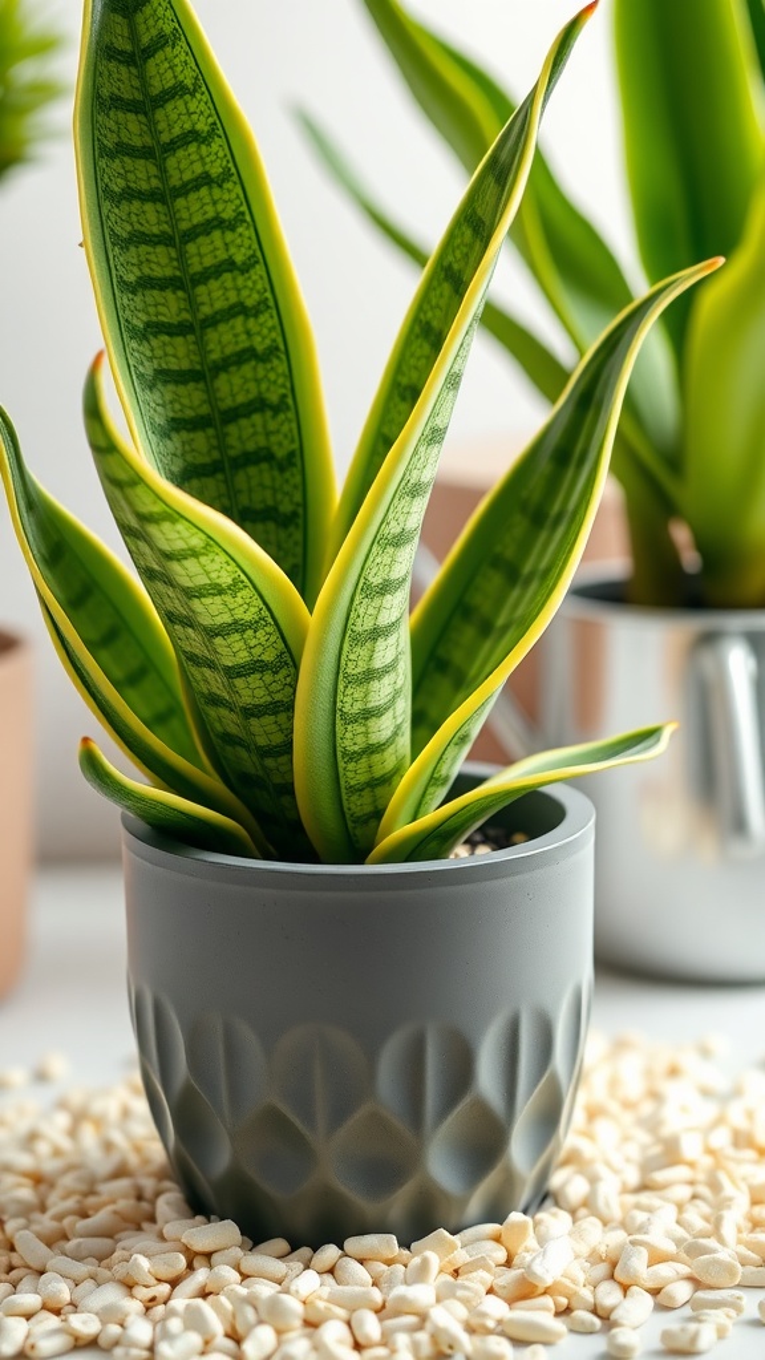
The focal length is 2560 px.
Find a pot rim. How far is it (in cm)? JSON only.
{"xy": [375, 871], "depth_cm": 65.7}
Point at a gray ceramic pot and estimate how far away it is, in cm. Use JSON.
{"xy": [365, 1025], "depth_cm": 66.4}
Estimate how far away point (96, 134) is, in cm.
65.2
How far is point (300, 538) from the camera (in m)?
0.723
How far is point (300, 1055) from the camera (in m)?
0.667
